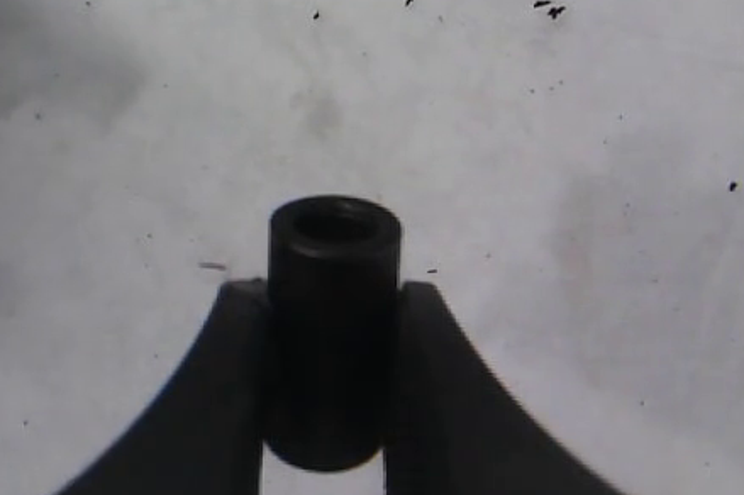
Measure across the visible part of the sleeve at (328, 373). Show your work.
Actual size ≈ 3.7 cm
Endpoints: (324, 471), (337, 195)
Size in pixels = √((337 − 324)² + (471 − 195)²) = 276 px
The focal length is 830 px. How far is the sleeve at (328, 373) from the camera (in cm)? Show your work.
Depth = focal length × actual size ÷ size in pixels = 830 × 3.7 ÷ 276 = 11.1 cm
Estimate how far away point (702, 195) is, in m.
0.226
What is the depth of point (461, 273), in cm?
23.3
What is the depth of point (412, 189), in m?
0.241
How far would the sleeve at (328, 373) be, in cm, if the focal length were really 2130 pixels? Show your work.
Depth = focal length × actual size ÷ size in pixels = 2130 × 3.7 ÷ 276 = 28.6 cm
